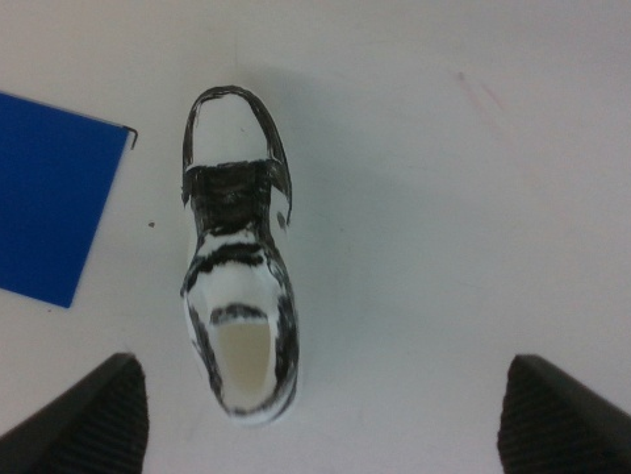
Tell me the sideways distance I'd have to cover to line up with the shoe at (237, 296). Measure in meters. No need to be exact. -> 0.03 m to the left.
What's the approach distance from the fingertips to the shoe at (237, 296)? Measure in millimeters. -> Approximately 113 mm.
